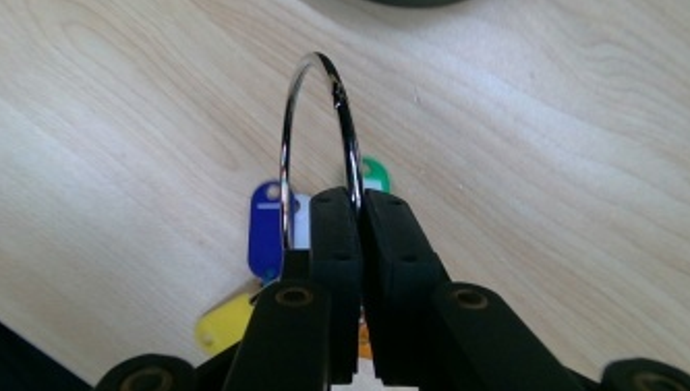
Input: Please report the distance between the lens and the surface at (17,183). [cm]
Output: 20.8 centimetres
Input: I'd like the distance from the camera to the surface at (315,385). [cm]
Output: 5.5 centimetres
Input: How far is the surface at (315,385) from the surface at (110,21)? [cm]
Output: 21.2 centimetres
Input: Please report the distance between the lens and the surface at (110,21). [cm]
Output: 20.6 centimetres
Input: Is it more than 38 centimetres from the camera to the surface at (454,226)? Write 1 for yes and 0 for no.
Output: 0
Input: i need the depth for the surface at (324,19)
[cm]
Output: 21.4 centimetres
